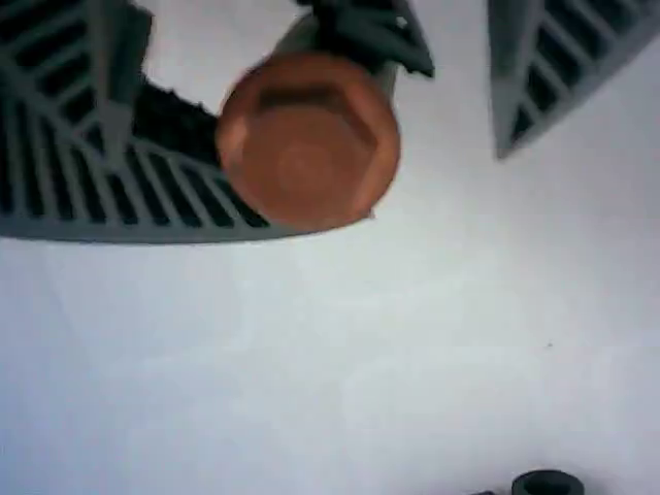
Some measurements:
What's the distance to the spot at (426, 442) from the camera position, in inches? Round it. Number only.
9

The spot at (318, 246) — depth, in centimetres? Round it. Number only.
25

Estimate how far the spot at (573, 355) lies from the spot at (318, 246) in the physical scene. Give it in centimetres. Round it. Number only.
15

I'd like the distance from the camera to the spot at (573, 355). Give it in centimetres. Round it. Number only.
26

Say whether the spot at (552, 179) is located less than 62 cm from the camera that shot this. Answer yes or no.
Yes

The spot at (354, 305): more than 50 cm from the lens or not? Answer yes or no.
No

